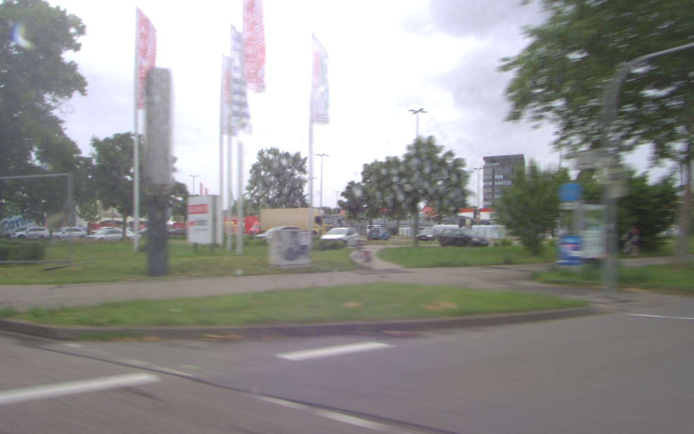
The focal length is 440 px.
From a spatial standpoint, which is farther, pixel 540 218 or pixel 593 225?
pixel 540 218

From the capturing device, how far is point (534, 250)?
77.7ft

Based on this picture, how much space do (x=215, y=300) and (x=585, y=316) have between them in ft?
22.9

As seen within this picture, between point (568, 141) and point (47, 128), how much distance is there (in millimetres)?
32176

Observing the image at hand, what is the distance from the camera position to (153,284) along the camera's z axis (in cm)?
1079

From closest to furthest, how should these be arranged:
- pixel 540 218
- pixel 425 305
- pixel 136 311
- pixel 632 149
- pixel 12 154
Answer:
pixel 136 311 < pixel 425 305 < pixel 632 149 < pixel 540 218 < pixel 12 154

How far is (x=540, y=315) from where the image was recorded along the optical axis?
26.2ft

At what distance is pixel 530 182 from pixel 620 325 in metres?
16.2

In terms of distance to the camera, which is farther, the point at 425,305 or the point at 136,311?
the point at 425,305

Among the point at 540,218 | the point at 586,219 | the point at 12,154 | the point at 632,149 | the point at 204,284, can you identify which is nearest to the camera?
the point at 204,284

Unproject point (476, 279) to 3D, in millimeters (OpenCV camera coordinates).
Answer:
(3839, 1812, 13335)

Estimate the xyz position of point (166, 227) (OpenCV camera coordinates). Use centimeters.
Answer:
(-547, 30, 1301)

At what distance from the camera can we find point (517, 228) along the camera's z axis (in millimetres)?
23991

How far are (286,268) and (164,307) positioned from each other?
7087 mm

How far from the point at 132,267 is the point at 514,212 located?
18894 mm

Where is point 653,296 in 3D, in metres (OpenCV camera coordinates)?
(7.38, 1.86, 11.07)

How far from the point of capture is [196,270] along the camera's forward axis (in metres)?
13.5

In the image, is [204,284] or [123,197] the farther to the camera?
[123,197]

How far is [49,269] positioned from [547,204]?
2100 cm

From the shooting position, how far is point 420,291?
9136mm

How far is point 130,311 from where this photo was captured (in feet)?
22.3

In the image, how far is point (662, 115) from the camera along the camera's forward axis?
57.4ft

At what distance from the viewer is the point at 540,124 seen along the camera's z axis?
17.2 m
